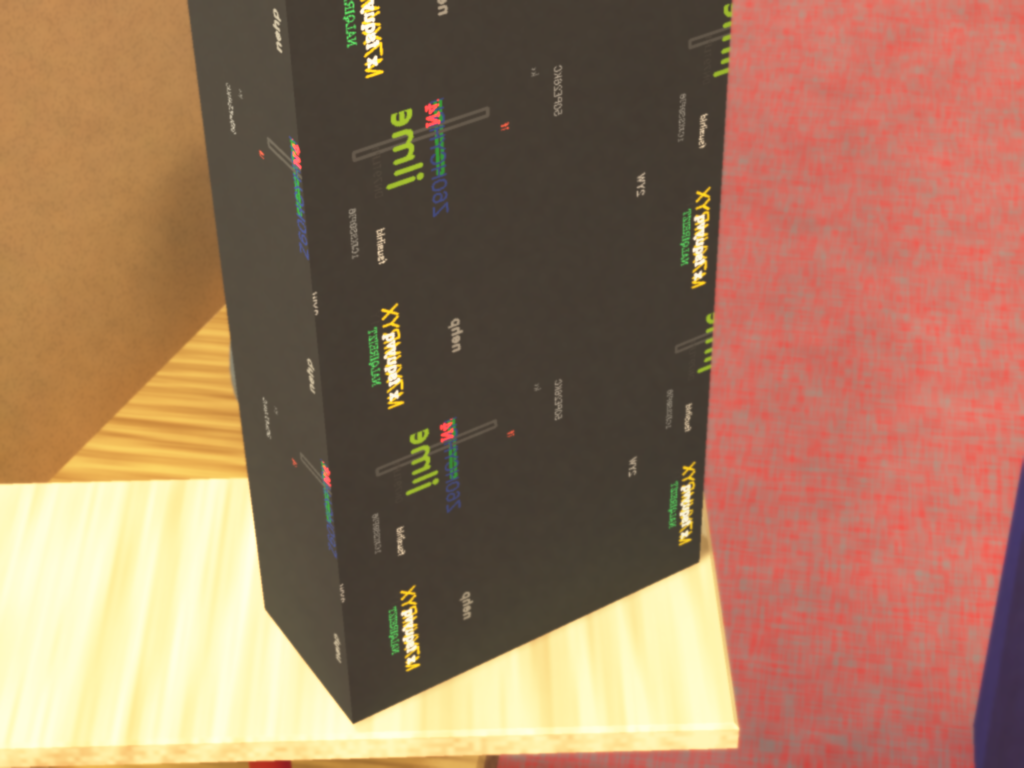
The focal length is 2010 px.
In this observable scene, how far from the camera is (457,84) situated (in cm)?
35.3

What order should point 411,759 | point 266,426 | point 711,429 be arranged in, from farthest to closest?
point 711,429 > point 411,759 > point 266,426

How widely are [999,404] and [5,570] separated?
5.167ft

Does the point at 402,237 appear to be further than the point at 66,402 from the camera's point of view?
No

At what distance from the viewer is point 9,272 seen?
0.691 m

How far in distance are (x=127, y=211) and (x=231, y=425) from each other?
91 millimetres

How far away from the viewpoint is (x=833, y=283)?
82.40 inches

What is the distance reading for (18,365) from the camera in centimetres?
71.0

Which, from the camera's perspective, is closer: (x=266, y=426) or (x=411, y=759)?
(x=266, y=426)

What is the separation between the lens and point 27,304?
0.706 m

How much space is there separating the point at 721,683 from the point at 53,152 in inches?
14.17

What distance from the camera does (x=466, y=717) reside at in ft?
1.417

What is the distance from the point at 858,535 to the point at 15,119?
48.58 inches

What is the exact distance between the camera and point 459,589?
42.5 cm

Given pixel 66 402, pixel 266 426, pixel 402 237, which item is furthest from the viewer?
pixel 66 402

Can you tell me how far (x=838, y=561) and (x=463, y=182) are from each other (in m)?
1.441

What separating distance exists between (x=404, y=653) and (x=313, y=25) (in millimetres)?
152

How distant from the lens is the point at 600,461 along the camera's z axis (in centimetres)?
42.9

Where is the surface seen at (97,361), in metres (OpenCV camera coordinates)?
(-0.156, -0.008, 0.756)

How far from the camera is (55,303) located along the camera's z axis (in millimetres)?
721

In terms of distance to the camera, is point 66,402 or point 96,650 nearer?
point 96,650

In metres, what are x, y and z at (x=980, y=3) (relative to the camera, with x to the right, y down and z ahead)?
(0.601, -0.488, 2.575)

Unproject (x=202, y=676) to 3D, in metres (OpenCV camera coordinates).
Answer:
(-0.068, 0.065, 0.443)
